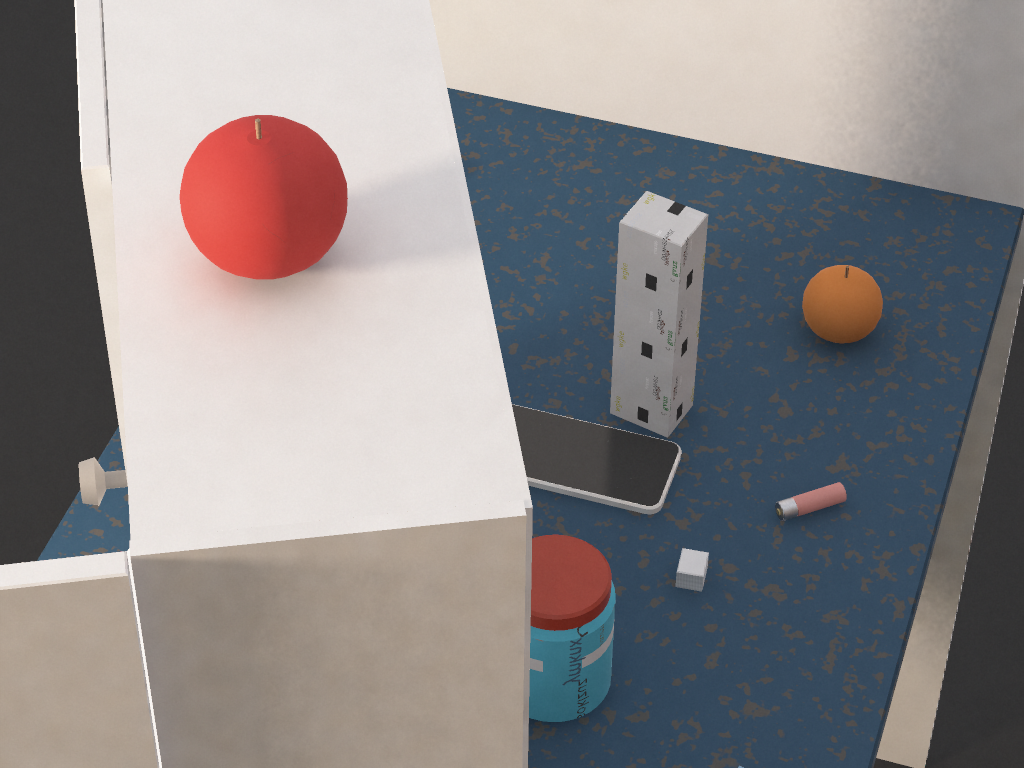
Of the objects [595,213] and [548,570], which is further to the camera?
[595,213]

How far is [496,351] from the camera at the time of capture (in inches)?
45.93

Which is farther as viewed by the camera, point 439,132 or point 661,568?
point 661,568

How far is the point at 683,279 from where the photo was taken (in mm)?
1740

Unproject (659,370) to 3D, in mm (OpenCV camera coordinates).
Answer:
(105, -10, 1801)

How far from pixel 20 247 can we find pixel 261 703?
2.026 metres

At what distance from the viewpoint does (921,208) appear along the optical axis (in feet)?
6.646

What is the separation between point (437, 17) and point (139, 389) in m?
0.989

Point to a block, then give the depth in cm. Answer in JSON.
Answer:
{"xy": [692, 569], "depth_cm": 173.1}

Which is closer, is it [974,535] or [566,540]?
[566,540]

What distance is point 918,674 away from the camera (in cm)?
245.4

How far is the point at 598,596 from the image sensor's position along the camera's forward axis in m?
1.594

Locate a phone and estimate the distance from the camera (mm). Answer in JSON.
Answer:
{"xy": [595, 461], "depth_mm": 1814}

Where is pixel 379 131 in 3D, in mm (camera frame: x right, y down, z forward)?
(-67, -128, 1279)

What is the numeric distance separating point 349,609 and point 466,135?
1.013 meters

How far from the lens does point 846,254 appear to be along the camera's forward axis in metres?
1.986

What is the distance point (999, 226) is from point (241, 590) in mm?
1062

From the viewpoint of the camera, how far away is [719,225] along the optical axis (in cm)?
200.9

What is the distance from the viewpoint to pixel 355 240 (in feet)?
4.004
